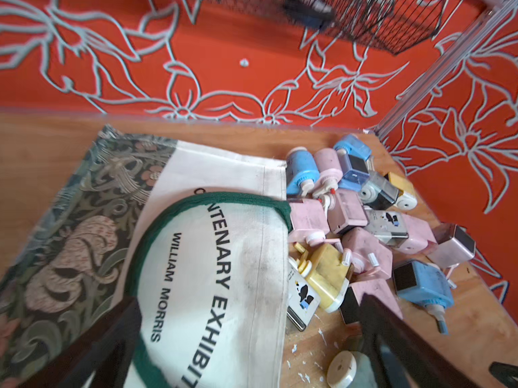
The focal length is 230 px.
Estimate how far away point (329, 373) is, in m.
0.312
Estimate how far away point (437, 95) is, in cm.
67.4
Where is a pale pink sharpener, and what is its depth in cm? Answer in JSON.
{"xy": [307, 212], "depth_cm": 41.4}
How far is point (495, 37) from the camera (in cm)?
55.9
